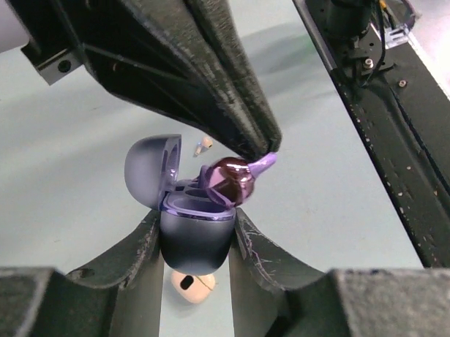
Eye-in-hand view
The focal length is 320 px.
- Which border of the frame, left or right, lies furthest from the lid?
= right
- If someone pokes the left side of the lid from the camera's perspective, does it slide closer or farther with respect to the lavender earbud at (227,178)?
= closer
